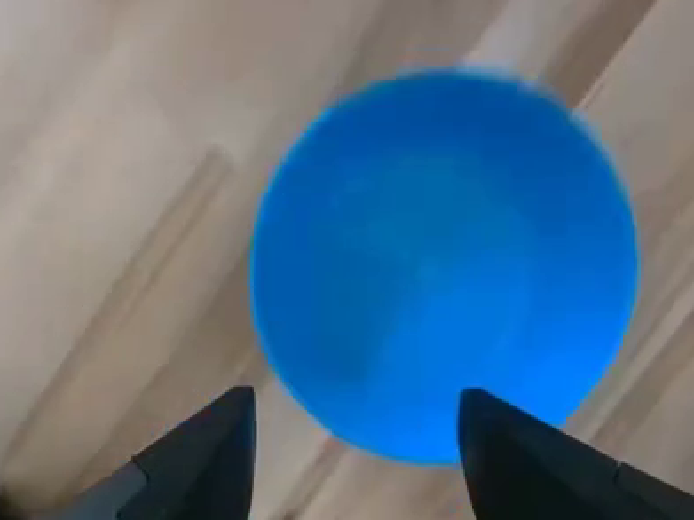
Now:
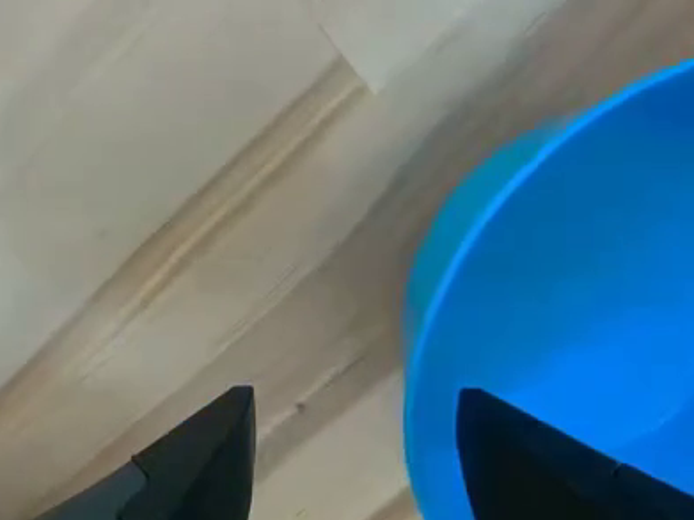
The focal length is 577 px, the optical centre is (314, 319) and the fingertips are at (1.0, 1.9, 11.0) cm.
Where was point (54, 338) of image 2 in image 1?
[74, 349]
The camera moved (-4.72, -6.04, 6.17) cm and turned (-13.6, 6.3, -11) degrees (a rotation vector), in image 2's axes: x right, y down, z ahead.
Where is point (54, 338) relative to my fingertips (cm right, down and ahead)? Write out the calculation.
Match in image 1: (74, 349)
Lens distortion: small
With the camera's turn undone = (74, 349) rotated by (13.6, -6.3, 11) degrees = (0, 152)
Disparity in y = 152 - 338 = -186 px
Pixels from centre = 152 - 319 = -167 px
Depth = (focal length * move down - pixels from centre * move ahead) / disparity = (577 * (-6.04) - (-167) * 6.17) / (-186) = (-3485.08 - (-1030.39)) / (-186) = -2454.69 / (-186) = 13.2 cm
Right of the camera = (x - centre x) * depth / focal length = (54 - 314) * 13.2 / 577 = -5.9 cm
Down from the camera = (y - centre y) * depth / focal length = (338 - 319) * 13.2 / 577 = 0.4 cm
From the fingertips = (right, down, depth) - fingertips = (-5.9, 0.4, 13.2) - (1.0, 1.9, 11.0) = (-6.9, -1.5, 2.2) cm
Between the fingers? no
